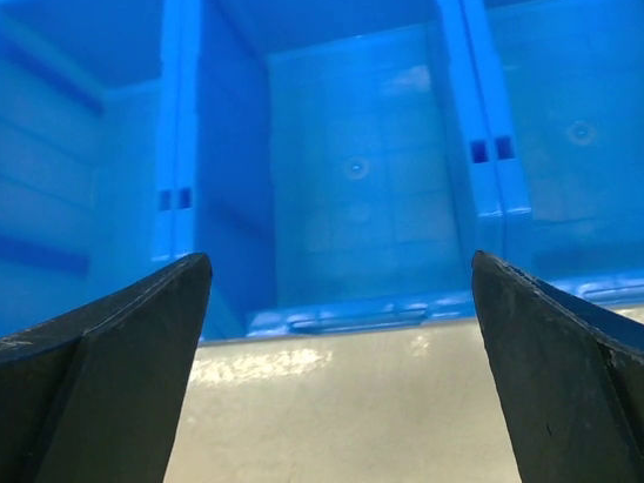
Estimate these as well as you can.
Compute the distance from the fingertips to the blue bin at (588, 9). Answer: ~11.9 inches.
